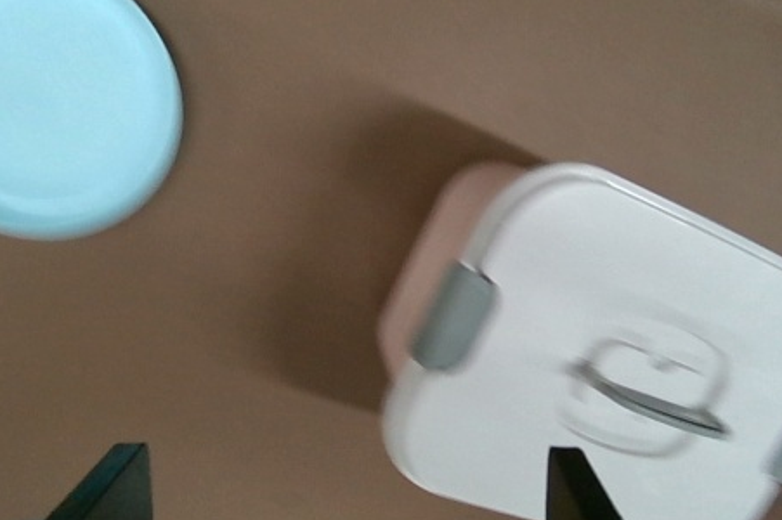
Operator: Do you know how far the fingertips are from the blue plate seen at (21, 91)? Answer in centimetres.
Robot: 39.9
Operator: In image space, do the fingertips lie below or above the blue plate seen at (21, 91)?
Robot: below
